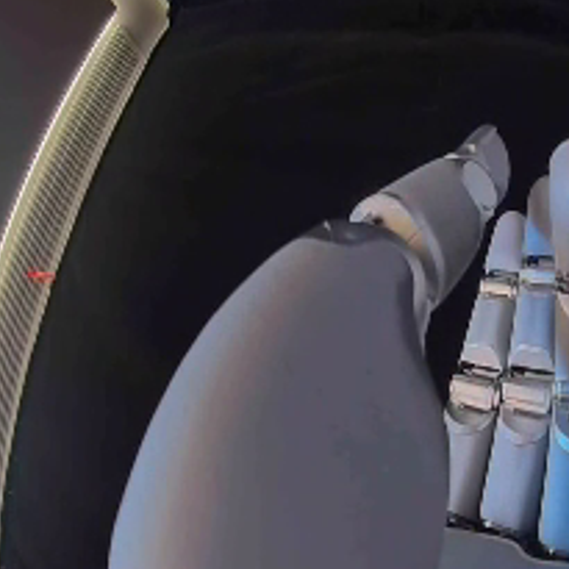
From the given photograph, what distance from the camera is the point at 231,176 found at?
0.931 meters

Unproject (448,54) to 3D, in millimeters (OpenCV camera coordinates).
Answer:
(342, -425, 732)

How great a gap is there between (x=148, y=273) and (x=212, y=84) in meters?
0.495

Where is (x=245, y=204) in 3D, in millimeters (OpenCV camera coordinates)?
(-92, -147, 875)

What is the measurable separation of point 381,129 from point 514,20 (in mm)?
394

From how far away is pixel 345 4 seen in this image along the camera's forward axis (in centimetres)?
96.0

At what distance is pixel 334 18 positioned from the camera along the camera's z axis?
3.145 feet

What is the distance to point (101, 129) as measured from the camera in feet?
4.493

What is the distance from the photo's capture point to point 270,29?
3.561 feet

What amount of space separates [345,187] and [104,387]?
74.4cm

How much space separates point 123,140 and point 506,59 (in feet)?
4.040

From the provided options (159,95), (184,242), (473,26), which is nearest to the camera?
(473,26)

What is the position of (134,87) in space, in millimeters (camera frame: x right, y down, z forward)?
(-626, -613, 1428)

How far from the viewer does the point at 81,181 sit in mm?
1333

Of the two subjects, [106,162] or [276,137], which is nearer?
[276,137]

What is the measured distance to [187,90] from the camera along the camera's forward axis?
1195 mm

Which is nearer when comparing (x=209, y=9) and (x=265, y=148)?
(x=265, y=148)

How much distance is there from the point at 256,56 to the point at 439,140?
63.2 cm

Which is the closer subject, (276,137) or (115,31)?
(276,137)

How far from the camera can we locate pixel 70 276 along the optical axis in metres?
1.216

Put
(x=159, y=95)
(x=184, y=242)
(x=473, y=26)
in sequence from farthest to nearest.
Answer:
1. (x=159, y=95)
2. (x=184, y=242)
3. (x=473, y=26)

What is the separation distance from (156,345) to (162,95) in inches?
29.24

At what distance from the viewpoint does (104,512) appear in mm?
870
